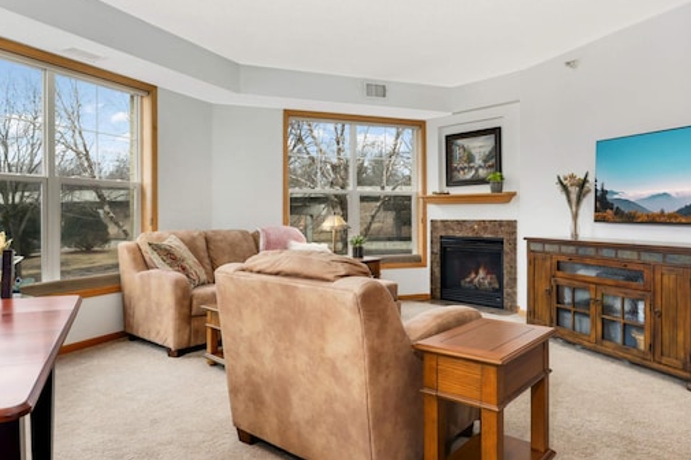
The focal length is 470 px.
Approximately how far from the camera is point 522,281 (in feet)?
17.2

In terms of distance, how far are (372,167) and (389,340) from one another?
4501 mm

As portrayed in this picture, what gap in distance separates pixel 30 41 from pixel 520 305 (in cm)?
514

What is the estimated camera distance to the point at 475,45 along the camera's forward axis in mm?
4375

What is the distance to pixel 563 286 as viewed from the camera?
12.9 feet

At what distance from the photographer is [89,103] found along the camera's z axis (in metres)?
4.12

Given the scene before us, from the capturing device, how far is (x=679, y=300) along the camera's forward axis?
10.1 ft

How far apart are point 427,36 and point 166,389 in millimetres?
3522

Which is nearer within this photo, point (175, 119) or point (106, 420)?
point (106, 420)

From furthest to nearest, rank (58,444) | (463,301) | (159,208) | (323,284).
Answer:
(463,301), (159,208), (58,444), (323,284)

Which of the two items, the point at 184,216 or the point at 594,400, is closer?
the point at 594,400

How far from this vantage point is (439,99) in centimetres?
576

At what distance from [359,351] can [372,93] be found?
4247mm

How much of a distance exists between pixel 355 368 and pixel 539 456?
95cm

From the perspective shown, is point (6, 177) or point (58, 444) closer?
point (58, 444)

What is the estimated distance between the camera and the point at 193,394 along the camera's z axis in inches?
115

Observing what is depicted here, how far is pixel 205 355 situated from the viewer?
3686 millimetres

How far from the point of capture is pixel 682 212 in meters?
3.53

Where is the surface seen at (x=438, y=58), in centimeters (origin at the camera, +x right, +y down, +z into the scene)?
(95, -176, 473)

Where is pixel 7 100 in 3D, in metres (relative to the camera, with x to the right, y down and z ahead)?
(-2.55, -0.98, 3.48)

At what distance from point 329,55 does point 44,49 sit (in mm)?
2434

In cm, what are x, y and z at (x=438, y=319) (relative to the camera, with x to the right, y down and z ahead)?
(39, 38, 199)

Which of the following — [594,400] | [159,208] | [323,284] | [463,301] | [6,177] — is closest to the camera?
[323,284]
